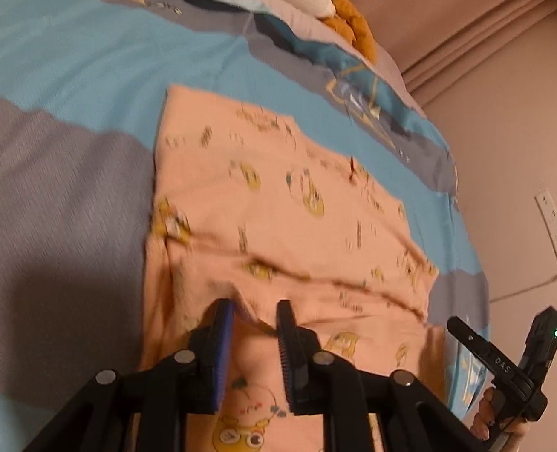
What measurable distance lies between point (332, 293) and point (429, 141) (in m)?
0.671

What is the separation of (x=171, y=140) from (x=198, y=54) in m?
0.153

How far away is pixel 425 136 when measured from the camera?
0.638m

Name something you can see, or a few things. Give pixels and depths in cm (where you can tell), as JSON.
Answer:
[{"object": "peach garment", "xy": [278, 218], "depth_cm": 18.4}, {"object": "bedspread", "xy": [45, 91]}]

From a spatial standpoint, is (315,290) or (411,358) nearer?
(315,290)

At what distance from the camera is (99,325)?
9.7 centimetres

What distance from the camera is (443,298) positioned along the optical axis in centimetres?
37.7

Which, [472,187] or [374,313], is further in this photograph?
[472,187]

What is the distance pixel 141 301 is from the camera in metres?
0.117

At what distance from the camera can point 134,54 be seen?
184 mm

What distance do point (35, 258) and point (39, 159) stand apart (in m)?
0.063

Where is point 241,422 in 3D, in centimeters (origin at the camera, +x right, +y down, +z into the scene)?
(-1.7, 10.4, 10.9)

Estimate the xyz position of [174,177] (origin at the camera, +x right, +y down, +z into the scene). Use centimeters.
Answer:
(-6.2, -3.0, 14.7)

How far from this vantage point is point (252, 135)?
0.230m

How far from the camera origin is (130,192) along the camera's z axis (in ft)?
0.450

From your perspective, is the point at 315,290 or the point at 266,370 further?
the point at 315,290

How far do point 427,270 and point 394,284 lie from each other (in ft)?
0.261

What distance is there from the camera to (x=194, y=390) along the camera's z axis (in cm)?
6.2
